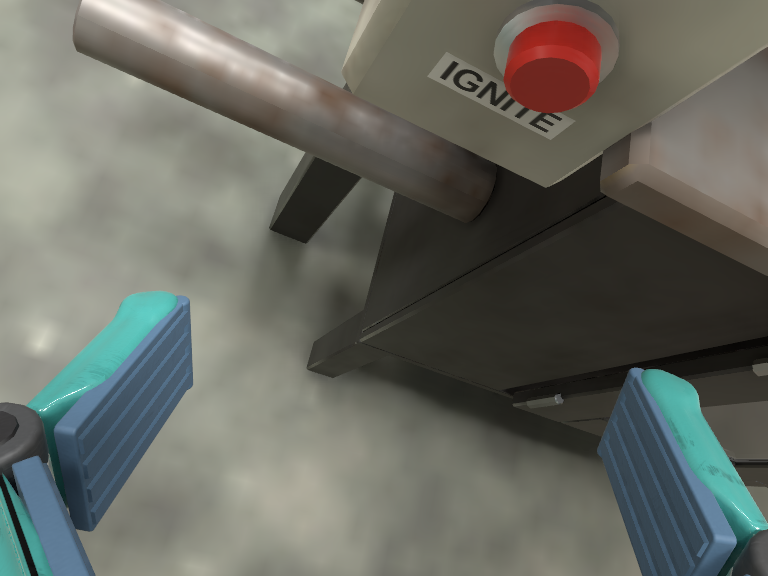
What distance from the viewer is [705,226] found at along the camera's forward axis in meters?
0.190

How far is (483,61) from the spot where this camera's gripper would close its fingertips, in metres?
0.093

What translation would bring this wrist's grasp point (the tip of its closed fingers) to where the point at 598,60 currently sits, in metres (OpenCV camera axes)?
(0.050, -0.076, 0.012)

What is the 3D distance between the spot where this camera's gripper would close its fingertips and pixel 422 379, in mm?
614

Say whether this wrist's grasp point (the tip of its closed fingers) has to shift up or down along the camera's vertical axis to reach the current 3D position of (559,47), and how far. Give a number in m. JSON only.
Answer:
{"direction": "up", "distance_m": 0.077}

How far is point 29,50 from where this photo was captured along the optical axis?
0.657 meters

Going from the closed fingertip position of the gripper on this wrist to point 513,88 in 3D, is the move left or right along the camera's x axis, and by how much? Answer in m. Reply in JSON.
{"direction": "right", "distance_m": 0.030}

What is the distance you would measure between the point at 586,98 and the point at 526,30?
2.3cm

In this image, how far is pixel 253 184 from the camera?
2.364ft

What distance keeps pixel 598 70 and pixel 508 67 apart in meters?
0.022

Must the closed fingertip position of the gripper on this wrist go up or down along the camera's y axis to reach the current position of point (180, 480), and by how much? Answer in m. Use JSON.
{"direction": "down", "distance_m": 0.177}

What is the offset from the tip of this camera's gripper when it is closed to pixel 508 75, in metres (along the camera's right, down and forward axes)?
(0.028, -0.075, 0.018)

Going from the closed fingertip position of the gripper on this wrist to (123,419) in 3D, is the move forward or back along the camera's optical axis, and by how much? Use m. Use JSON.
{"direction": "back", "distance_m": 0.029}

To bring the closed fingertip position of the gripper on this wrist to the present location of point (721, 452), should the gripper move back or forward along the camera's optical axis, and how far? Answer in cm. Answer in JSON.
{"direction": "back", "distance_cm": 2.8}

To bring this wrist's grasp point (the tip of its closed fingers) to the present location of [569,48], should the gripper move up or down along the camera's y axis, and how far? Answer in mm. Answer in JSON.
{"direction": "up", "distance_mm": 77}

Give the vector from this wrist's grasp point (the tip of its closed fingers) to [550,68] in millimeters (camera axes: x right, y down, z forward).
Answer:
(38, -74, 12)

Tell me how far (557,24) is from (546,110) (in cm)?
2.3

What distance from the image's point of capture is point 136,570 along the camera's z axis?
1.856 ft

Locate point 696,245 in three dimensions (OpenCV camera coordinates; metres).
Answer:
(0.140, -0.019, 0.264)

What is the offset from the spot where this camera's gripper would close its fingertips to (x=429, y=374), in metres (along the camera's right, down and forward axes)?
(0.054, 0.090, 0.611)
